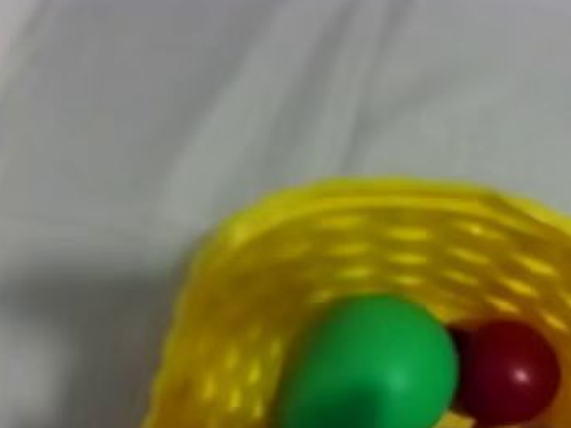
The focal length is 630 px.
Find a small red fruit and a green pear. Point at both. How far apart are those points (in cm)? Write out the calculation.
Small red fruit: pixel (508, 373), depth ≈ 27.6 cm
Green pear: pixel (363, 381), depth ≈ 26.5 cm
Gap in the image plane ≈ 6.6 cm
Depth gap = 27.6 - 26.5 = 1.1 cm
Total distance = sqrt(gap in the image plane^2 + depth gap^2) = sqrt(6.6^2 + 1.1^2) = 6.7 cm
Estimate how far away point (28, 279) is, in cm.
34.6
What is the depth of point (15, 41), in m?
0.393
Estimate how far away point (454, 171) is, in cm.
35.4
